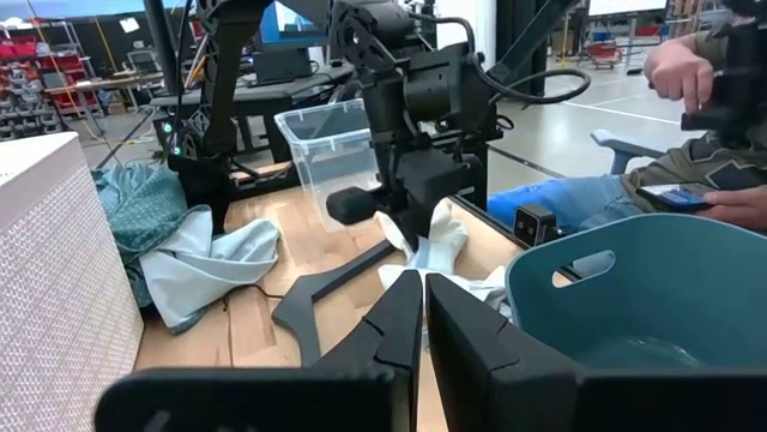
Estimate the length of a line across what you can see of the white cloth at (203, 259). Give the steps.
Real size ~ 17.7 cm
Endpoints: (150, 291), (269, 221)
Size in pixels = sqrt((269 - 150)**2 + (291 - 221)**2) = 138 px
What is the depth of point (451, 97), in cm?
35.2
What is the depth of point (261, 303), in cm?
46.9
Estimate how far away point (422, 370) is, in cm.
35.9
